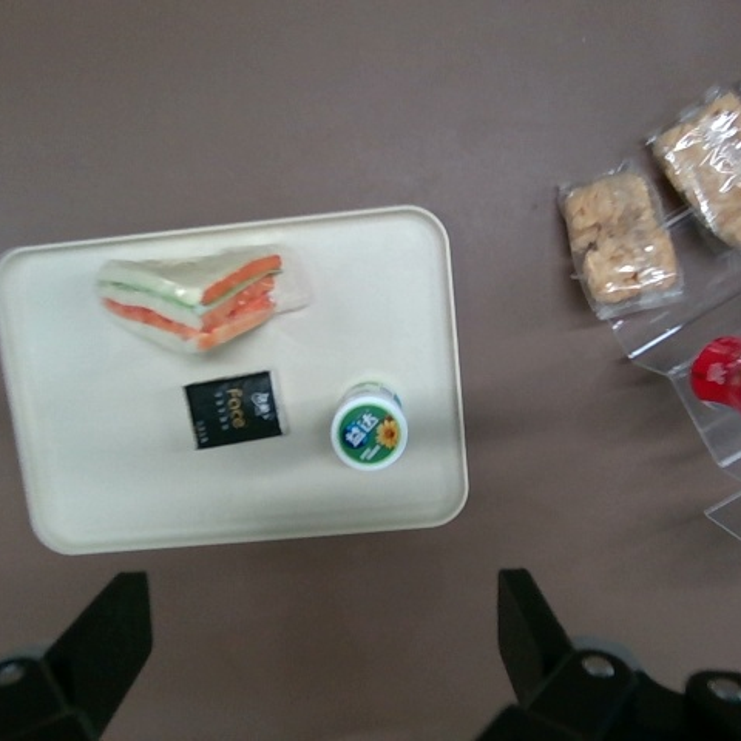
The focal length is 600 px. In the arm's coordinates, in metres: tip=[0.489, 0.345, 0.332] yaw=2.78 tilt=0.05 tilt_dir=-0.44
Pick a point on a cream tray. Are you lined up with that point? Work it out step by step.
Cream tray: at (99, 462)
Spot straight below the gripper: (375, 400)
Error right in the picture ≈ -0.244 m
Error up in the picture ≈ -0.065 m
Picture right, in the arm's axes = (cos(yaw), sin(yaw)) = (cos(2.78), sin(2.78)) = (-0.935, 0.354)
Picture up, in the arm's axes = (-sin(yaw), cos(yaw)) = (-0.354, -0.935)
Move = error right × picture right + error up × picture up = -0.244 × (-0.935, 0.354) + (-0.065) × (-0.354, -0.935) = (0.251, -0.026) m
New position = tip + move = (0.489, 0.345) + (0.251, -0.026) = (0.740, 0.319) m
Length of the move = √(0.251² + (-0.026)²) = 0.252 m
Lined up (within 0.02 m)? 0.252 ≥ 0.02, so no
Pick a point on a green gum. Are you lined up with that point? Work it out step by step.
Green gum: at (366, 426)
Spot straight below the gripper: (375, 400)
Error right in the picture ≈ -0.007 m
Error up in the picture ≈ -0.019 m
Picture right, in the arm's axes = (cos(yaw), sin(yaw)) = (cos(2.78), sin(2.78)) = (-0.935, 0.354)
Picture up, in the arm's axes = (-sin(yaw), cos(yaw)) = (-0.354, -0.935)
Move = error right × picture right + error up × picture up = -0.007 × (-0.935, 0.354) + (-0.019) × (-0.354, -0.935) = (0.013, 0.015) m
New position = tip + move = (0.489, 0.345) + (0.013, 0.015) = (0.502, 0.360) m
Length of the move = √(0.013² + 0.015²) = 0.01985 m
Lined up (within 0.02 m)? 0.01985 < 0.02, so yes
